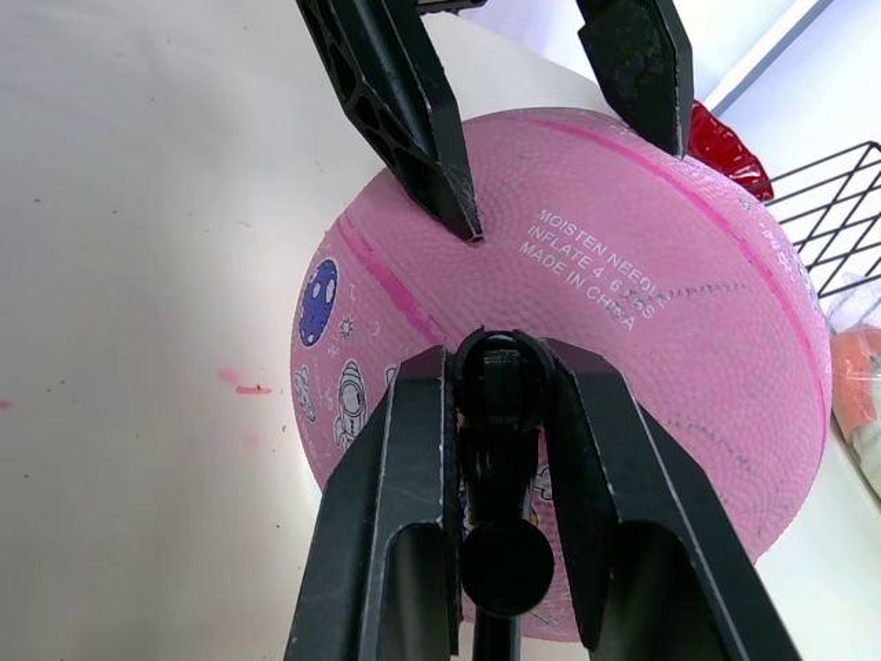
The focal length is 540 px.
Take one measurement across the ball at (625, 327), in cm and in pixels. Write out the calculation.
True size ≈ 13.4 cm
Edge pixels: (307, 274), (829, 361)
Size in pixels = sqrt((829 - 307)^2 + (361 - 274)^2) = 529 px
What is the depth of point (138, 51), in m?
0.332
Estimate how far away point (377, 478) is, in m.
0.065
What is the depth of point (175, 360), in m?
0.227
